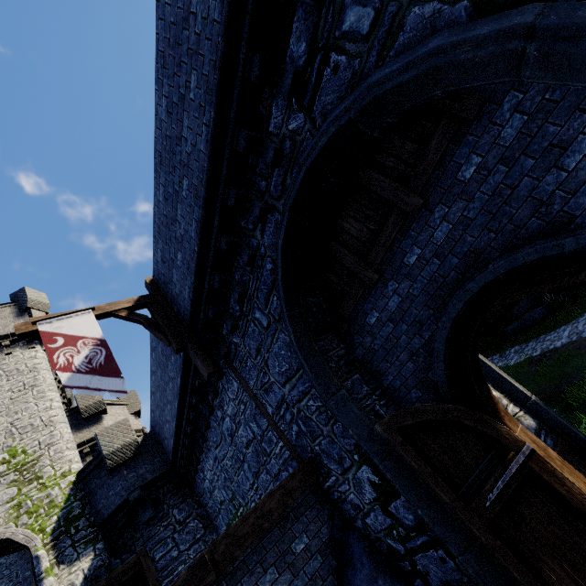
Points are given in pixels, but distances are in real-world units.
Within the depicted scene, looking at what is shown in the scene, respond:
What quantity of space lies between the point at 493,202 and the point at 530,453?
329 centimetres

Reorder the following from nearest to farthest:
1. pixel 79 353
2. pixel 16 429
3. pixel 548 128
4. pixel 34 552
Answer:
pixel 548 128 → pixel 79 353 → pixel 34 552 → pixel 16 429

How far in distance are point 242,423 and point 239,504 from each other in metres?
3.86

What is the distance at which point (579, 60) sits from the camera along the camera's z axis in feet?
7.06

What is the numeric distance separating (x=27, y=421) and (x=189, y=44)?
59.1ft

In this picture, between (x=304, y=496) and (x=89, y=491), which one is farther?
(x=89, y=491)

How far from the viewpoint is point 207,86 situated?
194 inches

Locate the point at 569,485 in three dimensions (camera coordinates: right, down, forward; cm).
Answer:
(342, 238, 362)

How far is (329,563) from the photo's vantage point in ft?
17.3

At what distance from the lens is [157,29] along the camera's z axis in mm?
5617

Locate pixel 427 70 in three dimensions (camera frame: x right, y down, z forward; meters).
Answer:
(1.29, -2.14, 2.81)

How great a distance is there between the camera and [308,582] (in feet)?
16.4

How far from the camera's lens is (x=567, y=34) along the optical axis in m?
2.13

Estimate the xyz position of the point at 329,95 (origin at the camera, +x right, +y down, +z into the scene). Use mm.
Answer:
(479, -2612, 3879)

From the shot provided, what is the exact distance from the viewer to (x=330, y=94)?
3.87 m

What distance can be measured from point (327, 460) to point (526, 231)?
510 centimetres

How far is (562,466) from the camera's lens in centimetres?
404

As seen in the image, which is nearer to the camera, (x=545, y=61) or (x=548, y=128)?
(x=545, y=61)

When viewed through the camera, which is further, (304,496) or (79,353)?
(79,353)

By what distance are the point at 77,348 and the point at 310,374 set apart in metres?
5.39

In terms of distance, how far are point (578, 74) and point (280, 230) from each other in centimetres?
358

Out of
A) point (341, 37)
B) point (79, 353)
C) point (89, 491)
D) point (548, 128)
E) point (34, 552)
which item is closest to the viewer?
point (548, 128)

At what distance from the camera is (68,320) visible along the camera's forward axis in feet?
23.3
